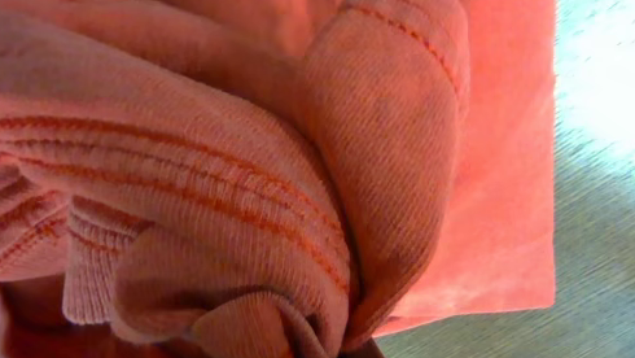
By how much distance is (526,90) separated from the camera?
153 millimetres

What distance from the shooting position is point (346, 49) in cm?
7.9

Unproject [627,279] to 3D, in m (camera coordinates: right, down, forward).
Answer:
(0.155, 0.050, 0.214)

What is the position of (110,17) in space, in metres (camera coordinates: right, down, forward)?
(-0.066, -0.051, 0.130)

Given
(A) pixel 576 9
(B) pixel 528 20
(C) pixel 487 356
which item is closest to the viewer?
(B) pixel 528 20

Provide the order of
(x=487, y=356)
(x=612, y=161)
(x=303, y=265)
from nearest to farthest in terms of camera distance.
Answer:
1. (x=303, y=265)
2. (x=612, y=161)
3. (x=487, y=356)

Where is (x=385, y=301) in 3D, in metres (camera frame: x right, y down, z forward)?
(0.013, 0.024, 0.082)

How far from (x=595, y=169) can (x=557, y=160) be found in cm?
1.9

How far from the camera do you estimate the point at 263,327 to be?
6.7cm

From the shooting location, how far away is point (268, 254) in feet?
0.238

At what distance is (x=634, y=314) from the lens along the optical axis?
222 millimetres

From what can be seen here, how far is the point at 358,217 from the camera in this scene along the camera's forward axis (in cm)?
8.1

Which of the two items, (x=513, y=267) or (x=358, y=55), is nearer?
(x=358, y=55)

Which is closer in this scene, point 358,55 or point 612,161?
point 358,55

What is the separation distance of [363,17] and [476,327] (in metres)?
0.193

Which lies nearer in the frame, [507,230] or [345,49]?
[345,49]

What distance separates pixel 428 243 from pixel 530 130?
104mm

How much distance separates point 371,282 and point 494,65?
0.333 feet

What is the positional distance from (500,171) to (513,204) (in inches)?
0.63

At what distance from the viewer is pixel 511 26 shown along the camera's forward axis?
14.5 centimetres

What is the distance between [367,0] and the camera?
0.078 meters

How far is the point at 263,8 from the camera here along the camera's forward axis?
0.469ft

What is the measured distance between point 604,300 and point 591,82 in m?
0.114
